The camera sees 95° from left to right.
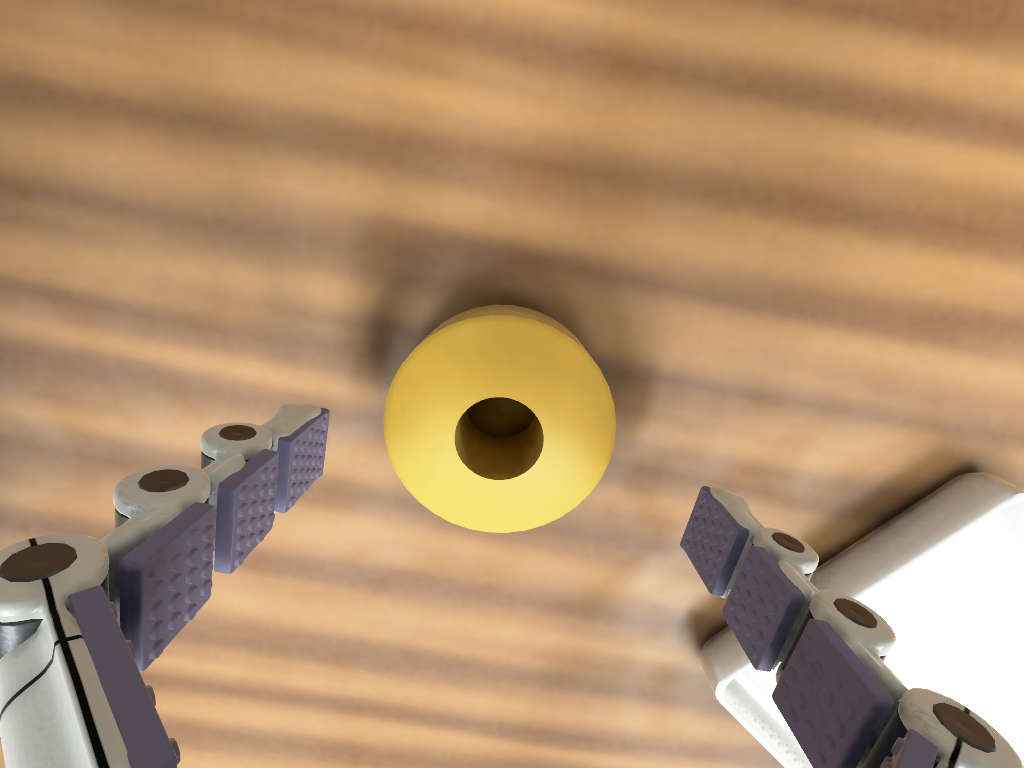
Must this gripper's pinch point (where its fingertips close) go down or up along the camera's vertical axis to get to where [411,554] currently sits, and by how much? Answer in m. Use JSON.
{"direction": "down", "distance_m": 0.043}

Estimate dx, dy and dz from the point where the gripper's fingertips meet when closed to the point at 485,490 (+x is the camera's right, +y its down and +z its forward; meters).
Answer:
(-0.009, 0.005, 0.005)

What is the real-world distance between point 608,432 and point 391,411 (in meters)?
0.070

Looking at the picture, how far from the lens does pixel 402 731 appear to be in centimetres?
22.5

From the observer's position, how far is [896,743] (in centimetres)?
7.2

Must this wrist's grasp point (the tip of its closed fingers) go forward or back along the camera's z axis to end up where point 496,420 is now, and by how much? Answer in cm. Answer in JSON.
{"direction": "forward", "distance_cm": 3.5}

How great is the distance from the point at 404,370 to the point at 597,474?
0.233ft

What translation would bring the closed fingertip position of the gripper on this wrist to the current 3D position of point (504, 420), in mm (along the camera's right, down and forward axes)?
(-3, -16, 35)

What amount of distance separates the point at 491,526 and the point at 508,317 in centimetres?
7.1

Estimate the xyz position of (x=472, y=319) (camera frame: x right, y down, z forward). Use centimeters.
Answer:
(-1.2, -2.0, 14.2)

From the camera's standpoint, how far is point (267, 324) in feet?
0.562

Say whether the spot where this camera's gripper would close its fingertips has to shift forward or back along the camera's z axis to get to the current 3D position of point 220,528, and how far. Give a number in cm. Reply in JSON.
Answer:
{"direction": "back", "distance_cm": 5.0}

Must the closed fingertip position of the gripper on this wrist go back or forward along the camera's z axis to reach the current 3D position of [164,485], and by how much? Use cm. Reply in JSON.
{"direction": "back", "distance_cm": 5.9}

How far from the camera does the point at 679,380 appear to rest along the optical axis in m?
0.177

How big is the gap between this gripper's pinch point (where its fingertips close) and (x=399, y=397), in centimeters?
4.4

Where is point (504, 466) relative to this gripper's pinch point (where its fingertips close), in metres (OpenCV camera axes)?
(-0.003, -0.002, 0.012)

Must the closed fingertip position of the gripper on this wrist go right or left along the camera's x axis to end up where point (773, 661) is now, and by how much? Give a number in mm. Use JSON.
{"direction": "right", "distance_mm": 60}

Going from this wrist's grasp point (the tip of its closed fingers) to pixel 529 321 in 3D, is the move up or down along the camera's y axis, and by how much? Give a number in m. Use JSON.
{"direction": "up", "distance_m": 0.049}

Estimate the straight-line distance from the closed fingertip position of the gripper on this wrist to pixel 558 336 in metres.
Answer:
0.047

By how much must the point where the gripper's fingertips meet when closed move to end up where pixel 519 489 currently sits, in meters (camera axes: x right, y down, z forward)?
(0.002, 0.005, 0.005)
